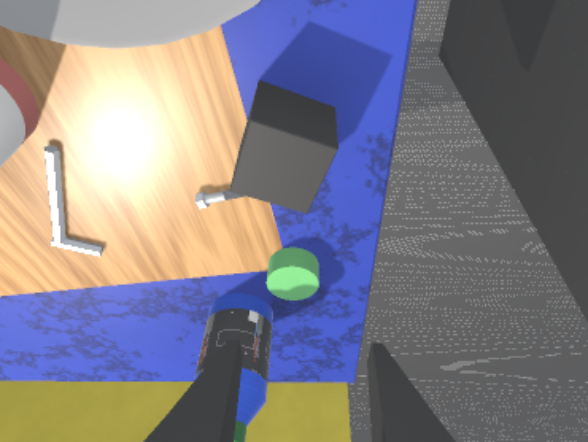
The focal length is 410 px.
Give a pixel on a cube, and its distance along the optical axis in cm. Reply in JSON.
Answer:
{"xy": [285, 148], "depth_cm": 19.1}

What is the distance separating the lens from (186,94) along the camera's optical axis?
0.22 metres

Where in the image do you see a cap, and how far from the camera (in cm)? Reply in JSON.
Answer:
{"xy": [293, 274], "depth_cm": 28.2}

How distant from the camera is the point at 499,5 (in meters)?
0.76

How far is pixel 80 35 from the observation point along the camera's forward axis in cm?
18.1

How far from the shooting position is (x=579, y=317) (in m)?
1.87

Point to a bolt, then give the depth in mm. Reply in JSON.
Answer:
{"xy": [215, 197], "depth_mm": 256}

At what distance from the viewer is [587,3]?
0.52m

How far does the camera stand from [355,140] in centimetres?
23.4

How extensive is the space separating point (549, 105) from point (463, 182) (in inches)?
32.74

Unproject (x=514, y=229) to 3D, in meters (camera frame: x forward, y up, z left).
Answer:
(1.523, -0.034, -0.834)

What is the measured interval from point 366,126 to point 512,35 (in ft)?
2.10

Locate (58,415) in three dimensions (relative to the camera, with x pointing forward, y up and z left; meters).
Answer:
(0.605, -0.289, 0.348)

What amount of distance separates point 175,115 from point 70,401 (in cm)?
58.2

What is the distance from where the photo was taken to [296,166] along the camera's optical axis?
197 mm

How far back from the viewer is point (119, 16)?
0.586 feet

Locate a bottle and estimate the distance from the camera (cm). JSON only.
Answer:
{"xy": [255, 337], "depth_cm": 30.3}

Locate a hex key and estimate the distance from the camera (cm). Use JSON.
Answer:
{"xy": [58, 207], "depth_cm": 26.6}
